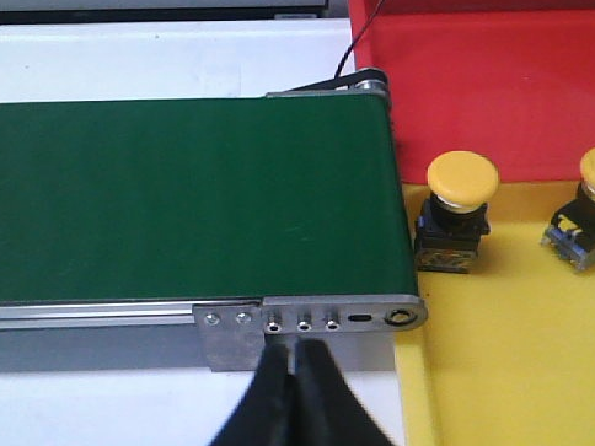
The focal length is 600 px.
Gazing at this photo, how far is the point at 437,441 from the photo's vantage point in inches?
11.69

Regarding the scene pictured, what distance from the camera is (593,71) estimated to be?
0.50m

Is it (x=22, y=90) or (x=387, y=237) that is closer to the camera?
(x=387, y=237)

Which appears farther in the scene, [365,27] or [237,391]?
[365,27]

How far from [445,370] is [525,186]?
5.18 inches

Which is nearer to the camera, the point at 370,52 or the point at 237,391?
the point at 237,391

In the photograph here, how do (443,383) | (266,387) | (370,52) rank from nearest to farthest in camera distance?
(266,387) < (443,383) < (370,52)

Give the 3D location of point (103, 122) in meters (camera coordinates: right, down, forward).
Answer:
(-0.119, -0.062, 0.371)

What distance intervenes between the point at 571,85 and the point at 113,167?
0.36 metres

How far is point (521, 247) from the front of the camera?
392mm

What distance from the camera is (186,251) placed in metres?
0.31

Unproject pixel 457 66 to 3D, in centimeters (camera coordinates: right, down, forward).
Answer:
(13.4, -13.1, 51.1)

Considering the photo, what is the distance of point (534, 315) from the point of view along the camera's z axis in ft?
1.18

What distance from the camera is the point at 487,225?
1.150 feet

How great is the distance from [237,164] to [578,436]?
231 millimetres

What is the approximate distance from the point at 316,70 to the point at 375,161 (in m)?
0.20

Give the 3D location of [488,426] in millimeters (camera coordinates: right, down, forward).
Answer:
(100, 107, 319)

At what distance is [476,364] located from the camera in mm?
341

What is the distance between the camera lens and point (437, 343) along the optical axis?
1.149ft

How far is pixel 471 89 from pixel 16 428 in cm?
40.0

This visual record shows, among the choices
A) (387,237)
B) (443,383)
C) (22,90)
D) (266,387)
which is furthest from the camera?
(22,90)

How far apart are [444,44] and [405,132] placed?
117 millimetres

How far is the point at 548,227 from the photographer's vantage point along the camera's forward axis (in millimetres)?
377
